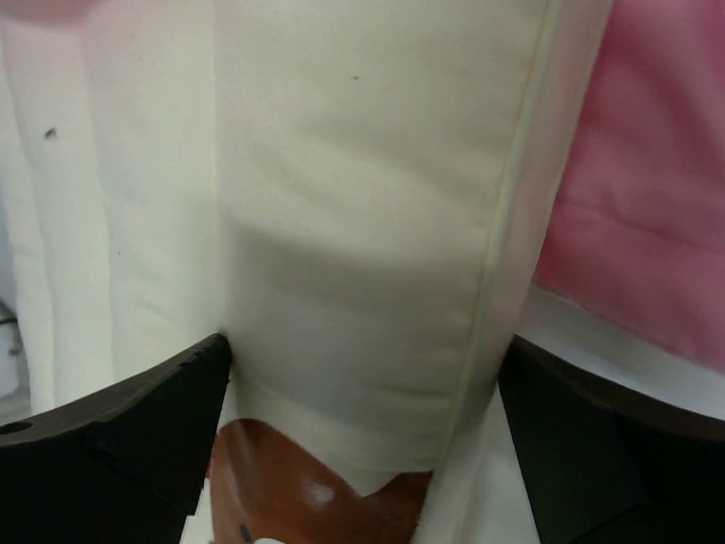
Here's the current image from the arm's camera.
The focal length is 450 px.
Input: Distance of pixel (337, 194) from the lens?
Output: 0.11 m.
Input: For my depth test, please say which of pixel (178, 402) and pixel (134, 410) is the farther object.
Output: Pixel (178, 402) lies farther out.
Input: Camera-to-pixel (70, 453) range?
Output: About 0.07 m from the camera.
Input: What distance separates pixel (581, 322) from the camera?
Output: 0.15 m or so.
